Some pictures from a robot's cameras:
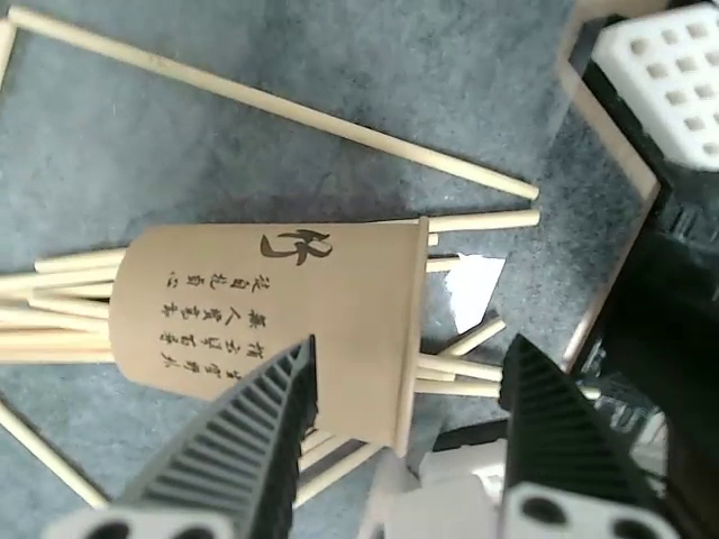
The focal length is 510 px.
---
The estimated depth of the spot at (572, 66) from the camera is seventeen centimetres.
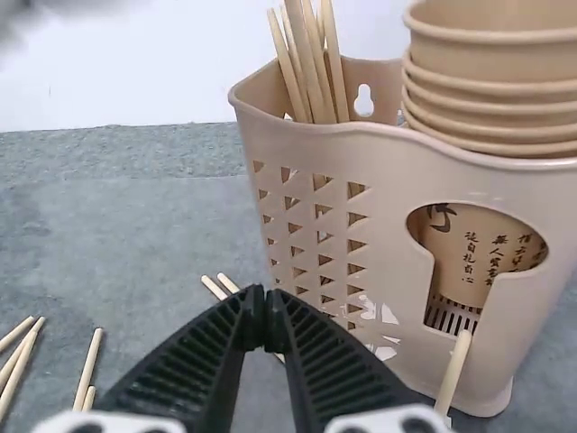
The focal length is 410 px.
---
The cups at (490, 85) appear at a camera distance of eleven centimetres.
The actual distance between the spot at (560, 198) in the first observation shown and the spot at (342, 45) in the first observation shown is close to nine centimetres.
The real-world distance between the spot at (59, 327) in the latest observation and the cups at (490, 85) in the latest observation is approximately thirty-one centimetres.
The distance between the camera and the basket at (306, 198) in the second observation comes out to seventeen centimetres.
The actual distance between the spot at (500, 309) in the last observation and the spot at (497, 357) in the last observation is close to three centimetres.
